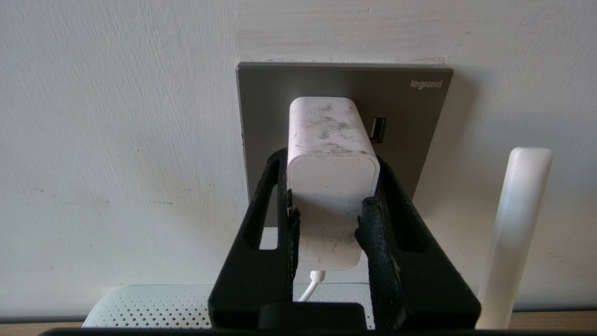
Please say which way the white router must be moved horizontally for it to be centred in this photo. right
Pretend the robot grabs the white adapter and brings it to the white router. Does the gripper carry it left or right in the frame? left
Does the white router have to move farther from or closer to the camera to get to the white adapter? closer
